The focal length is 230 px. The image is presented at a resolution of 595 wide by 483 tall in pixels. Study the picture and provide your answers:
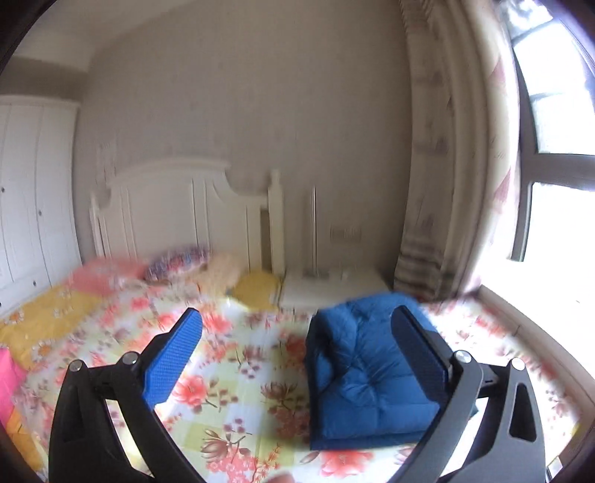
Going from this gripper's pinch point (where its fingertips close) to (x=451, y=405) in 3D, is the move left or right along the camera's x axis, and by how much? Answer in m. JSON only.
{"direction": "right", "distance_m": 0.045}

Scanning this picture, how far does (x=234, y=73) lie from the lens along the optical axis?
1.035 meters

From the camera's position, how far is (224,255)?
1.213 m

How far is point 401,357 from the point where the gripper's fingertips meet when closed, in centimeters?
24.3

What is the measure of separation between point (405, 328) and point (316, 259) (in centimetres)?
119.4

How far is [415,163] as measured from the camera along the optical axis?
36.07 inches

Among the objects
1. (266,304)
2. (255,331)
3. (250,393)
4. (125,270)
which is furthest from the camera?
(125,270)

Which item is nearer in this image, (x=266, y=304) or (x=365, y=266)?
(x=266, y=304)

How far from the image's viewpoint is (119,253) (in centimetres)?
131.8

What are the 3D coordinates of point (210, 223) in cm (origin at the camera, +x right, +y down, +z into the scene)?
(-48.5, -11.4, 122.8)

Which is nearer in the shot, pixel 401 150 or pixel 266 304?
pixel 266 304

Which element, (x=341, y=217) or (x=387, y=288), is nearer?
(x=387, y=288)

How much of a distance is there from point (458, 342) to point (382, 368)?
0.312m

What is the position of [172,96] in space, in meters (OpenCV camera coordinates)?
(-0.786, -0.940, 1.075)

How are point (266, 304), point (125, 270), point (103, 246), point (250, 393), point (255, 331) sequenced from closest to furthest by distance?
point (250, 393)
point (255, 331)
point (266, 304)
point (125, 270)
point (103, 246)

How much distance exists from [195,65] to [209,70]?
0.438ft

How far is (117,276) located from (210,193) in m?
0.725

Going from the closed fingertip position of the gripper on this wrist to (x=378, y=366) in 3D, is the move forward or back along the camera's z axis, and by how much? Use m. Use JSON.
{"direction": "forward", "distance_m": 0.139}

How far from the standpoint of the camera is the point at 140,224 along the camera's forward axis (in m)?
1.253

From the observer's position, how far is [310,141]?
1.131 metres

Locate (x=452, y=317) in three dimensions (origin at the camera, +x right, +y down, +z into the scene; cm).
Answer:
(43.8, 20.7, 51.2)

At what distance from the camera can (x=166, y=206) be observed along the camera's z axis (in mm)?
1215

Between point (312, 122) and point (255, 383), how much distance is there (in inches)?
46.51

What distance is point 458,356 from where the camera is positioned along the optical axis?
0.199 feet

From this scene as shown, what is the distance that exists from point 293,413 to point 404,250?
0.901 metres

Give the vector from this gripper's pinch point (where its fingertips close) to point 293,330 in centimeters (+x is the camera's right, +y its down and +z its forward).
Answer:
(-0.5, 17.4, 39.6)

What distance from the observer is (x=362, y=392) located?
227mm
